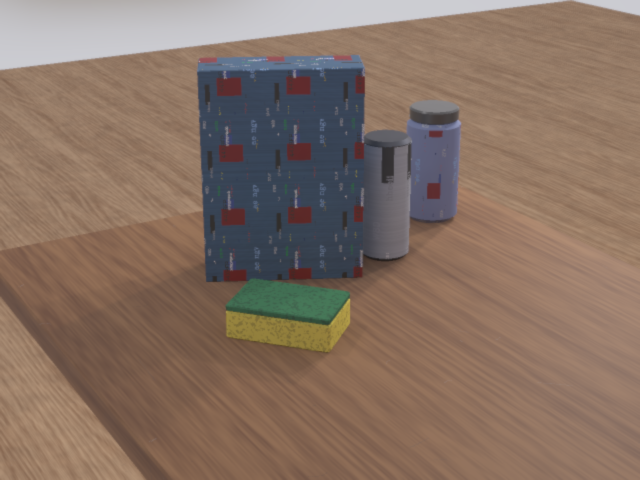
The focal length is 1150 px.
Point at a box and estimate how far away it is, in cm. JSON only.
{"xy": [282, 166], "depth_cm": 114.3}
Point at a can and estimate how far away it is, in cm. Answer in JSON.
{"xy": [386, 194], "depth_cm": 120.2}
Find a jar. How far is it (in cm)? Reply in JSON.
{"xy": [434, 160], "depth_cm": 130.6}
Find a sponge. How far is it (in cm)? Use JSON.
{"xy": [288, 315], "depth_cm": 103.5}
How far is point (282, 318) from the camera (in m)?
1.038
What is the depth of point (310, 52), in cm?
588.5
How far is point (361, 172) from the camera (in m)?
1.151
